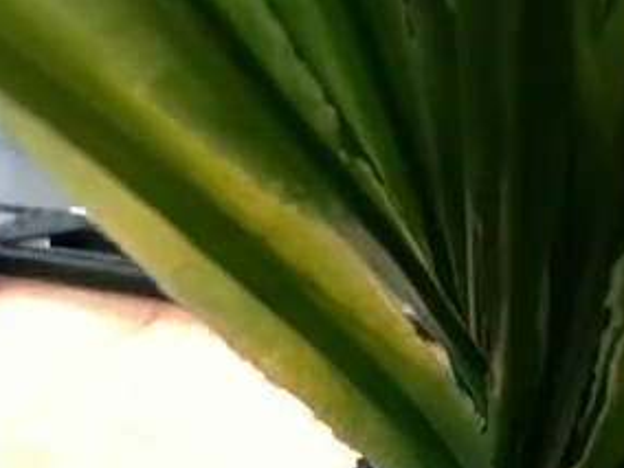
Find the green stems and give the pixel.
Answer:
[491, 330]

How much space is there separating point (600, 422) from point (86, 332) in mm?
479

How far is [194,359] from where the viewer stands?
47.7 centimetres

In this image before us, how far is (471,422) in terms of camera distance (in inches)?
2.77

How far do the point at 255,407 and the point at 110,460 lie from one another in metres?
0.083

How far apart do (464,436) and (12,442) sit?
0.390 metres

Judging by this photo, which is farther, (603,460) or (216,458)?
(216,458)

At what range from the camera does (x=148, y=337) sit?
0.503m

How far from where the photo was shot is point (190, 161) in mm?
63

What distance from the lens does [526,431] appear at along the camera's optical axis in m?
0.071

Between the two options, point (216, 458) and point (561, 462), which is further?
point (216, 458)

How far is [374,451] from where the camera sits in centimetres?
6.8

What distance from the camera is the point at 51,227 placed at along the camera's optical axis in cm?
62.5

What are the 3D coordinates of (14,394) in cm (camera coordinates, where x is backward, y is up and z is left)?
(-44.7, -9.5, 17.1)

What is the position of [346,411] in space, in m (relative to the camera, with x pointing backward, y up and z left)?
(-0.066, -0.017, -0.003)

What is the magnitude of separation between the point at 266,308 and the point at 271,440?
1.165 feet

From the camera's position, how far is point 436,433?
68 mm
